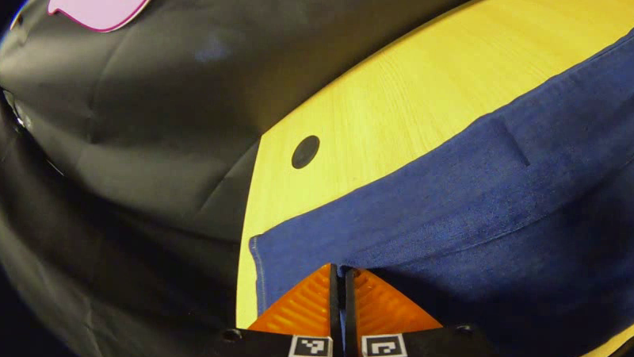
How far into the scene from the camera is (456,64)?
8.57 inches

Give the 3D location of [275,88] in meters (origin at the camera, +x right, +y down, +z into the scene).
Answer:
(-0.073, -0.169, 0.398)

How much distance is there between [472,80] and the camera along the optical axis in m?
0.19

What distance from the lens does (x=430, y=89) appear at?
23.1cm

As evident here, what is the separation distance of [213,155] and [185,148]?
66 millimetres

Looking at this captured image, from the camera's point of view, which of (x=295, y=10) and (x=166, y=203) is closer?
(x=295, y=10)

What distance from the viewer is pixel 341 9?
10.75 inches

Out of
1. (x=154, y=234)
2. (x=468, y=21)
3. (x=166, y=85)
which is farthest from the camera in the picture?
(x=154, y=234)

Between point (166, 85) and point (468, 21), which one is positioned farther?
point (166, 85)

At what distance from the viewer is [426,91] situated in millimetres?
234

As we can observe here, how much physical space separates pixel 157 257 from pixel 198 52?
1.689ft

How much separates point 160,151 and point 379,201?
1.596 ft

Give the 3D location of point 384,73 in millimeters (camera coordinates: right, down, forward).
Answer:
(89, -160, 305)

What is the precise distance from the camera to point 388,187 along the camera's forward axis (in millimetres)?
197

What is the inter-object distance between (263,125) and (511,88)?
415 mm

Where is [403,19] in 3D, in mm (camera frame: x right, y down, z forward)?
(120, -262, 285)

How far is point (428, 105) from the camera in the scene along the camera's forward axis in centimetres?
22.4

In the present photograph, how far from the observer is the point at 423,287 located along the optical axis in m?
0.13

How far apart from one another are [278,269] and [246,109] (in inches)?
12.54

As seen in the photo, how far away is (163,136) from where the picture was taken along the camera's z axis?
1.459ft

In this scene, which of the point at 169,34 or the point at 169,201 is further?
the point at 169,201

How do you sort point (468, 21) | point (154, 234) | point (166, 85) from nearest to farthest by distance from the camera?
point (468, 21), point (166, 85), point (154, 234)

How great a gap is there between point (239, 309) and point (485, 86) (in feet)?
1.28
